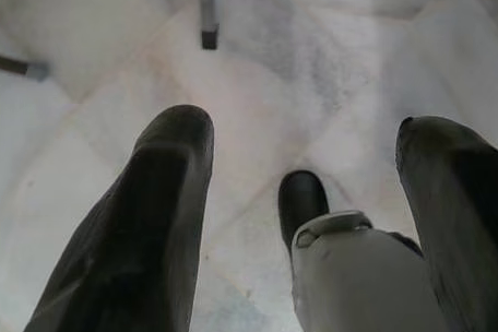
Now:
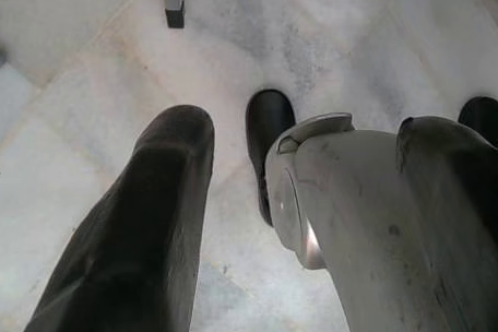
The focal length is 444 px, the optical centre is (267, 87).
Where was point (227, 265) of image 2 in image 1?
[251, 290]
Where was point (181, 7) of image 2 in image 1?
[216, 29]
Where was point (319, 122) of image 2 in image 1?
moved
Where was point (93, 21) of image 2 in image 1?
[132, 41]
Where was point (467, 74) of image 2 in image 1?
[490, 101]
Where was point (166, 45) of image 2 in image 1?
[200, 65]
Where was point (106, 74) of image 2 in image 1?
[141, 91]
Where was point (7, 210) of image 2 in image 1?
[34, 222]
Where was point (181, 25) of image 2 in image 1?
[215, 47]
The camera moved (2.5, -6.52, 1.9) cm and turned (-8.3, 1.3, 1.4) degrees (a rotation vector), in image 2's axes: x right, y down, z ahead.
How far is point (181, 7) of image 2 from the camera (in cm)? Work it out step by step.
In image 1: (216, 29)
Lens distortion: small
Corrected for the turn = (216, 29) rotated by (8.3, -1.3, -1.4) degrees = (202, -37)
Disparity in y = -37 - 7 = -44 px
Pixels from centre = -37 - 87 = -124 px
Depth = (focal length * move down - pixels from centre * move ahead) / disparity = (444 * (-6.52) - (-124) * 1.9) / (-44) = (-2894.88 - (-235.6)) / (-44) = -2659.28 / (-44) = 60.4 cm
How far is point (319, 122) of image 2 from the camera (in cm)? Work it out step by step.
In image 1: it moved, so can't triangulate
Estimated depth: about 32.0 cm
